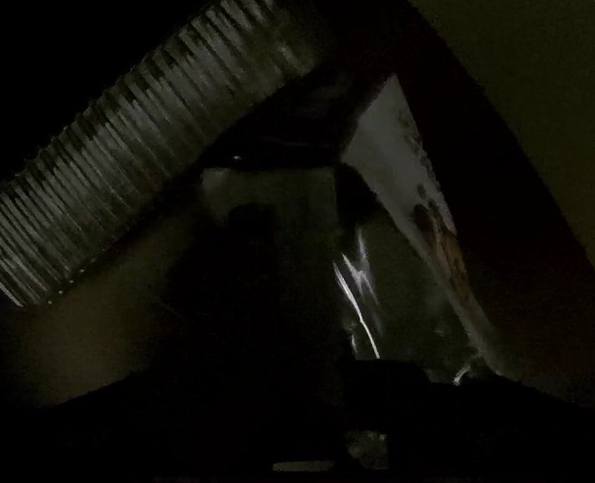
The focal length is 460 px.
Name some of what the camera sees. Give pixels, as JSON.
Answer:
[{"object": "clear plastic wrapper", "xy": [398, 165]}, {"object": "ribbed clear strip", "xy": [146, 147]}]

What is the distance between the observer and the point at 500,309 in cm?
21.8

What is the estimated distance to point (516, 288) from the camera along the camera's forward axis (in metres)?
0.216

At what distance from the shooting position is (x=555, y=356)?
228 millimetres

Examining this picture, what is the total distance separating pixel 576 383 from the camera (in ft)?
0.772

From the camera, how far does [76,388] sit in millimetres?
168
